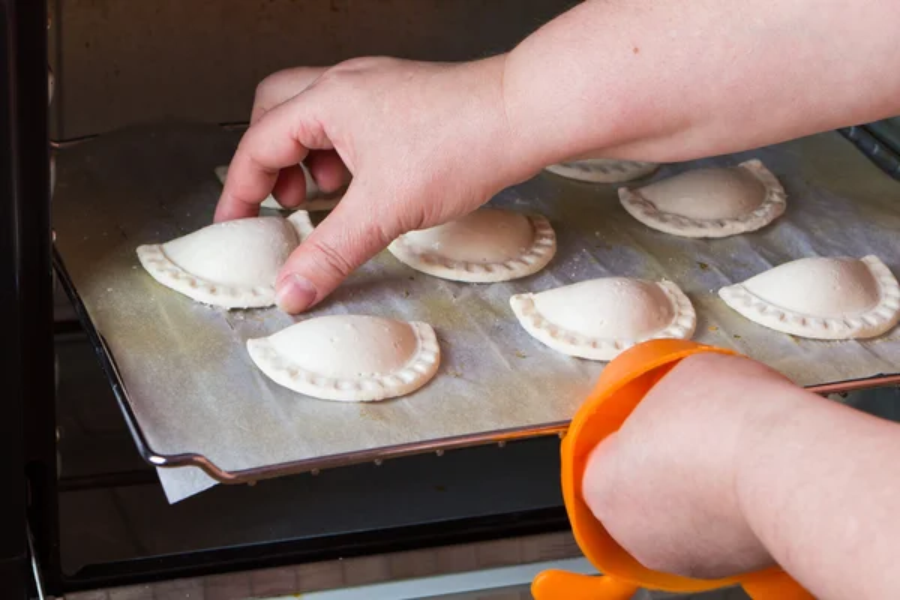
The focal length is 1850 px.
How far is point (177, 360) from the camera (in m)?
0.903
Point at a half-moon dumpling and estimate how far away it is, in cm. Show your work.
Position in the image: (350, 357)
Edge pixels: (251, 357), (440, 357)
Span in the image = 440 - 251 = 189 px
Physical span ≈ 9.3 cm
Depth = focal length × physical span / span in the image = 1850 × 9.3 / 189 = 91.0 cm
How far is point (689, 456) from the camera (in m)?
0.755
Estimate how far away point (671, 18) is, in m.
0.896
